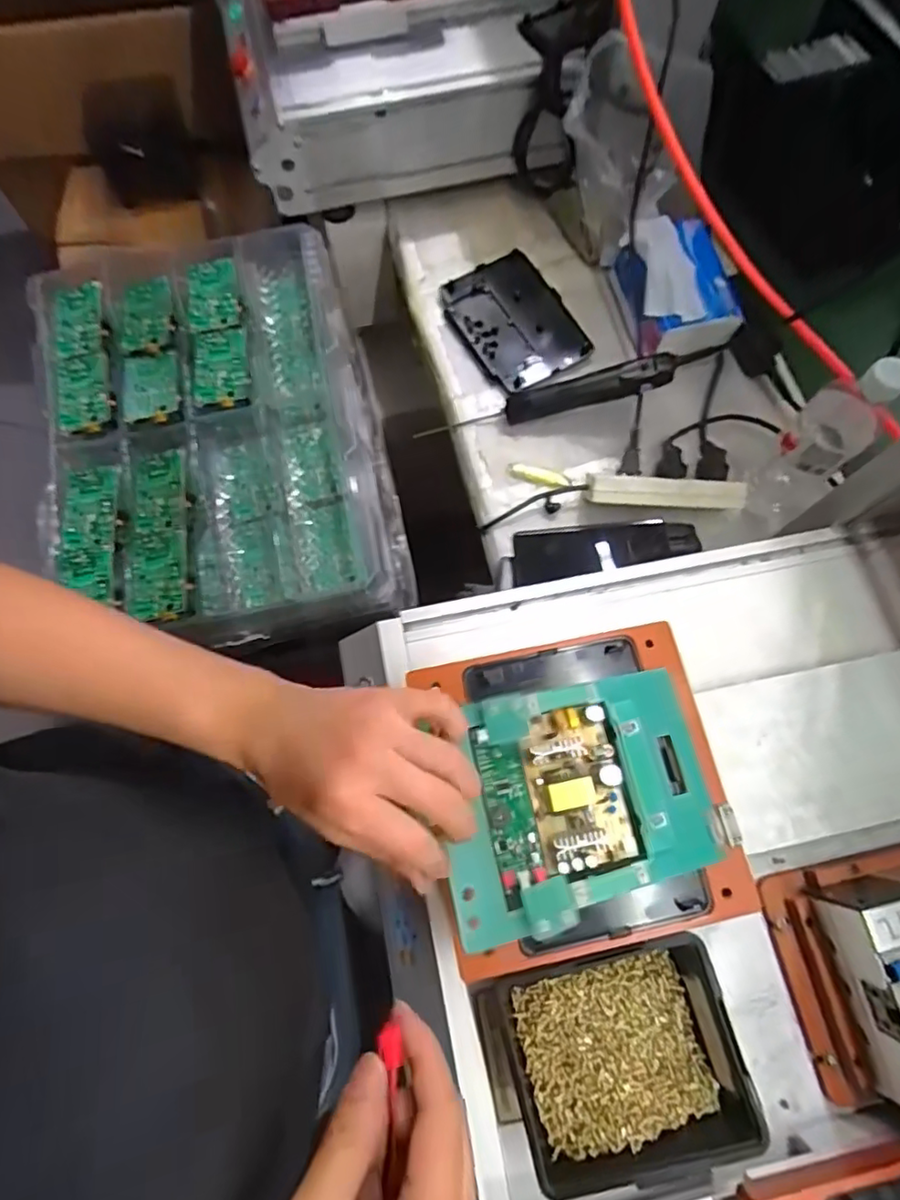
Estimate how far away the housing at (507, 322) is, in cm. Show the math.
Opposite edges: (475, 267), (552, 378)
True span across the view: about 17.3 cm
Span in pixels = sqrt((552 - 475)^2 + (378 - 267)^2) = 135 px
Focal length: about 600 px
Distance = focal length * true span / span in pixels = 600 * 17.3 / 135 = 76.9 cm
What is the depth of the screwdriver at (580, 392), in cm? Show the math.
Opposite edges: (502, 412), (678, 364)
True span across the view: about 22.1 cm
Span in pixels = sqrt((678 - 502)^2 + (412 - 364)^2) = 182 px
Distance = focal length * true span / span in pixels = 600 * 22.1 / 182 = 72.9 cm
